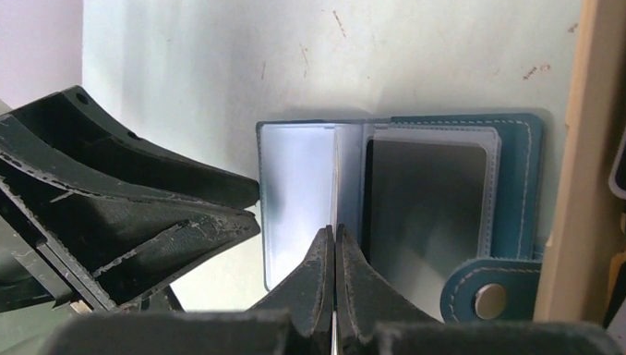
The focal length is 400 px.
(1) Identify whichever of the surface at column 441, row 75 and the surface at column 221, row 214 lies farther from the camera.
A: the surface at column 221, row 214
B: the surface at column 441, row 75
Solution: A
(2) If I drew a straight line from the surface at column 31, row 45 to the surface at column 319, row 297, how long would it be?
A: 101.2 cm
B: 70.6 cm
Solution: B
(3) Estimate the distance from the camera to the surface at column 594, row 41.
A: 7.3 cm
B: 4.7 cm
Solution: A
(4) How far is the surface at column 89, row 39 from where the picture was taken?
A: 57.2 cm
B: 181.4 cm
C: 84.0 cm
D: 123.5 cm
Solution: A
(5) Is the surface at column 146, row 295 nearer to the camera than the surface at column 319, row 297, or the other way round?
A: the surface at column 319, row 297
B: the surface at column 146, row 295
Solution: A
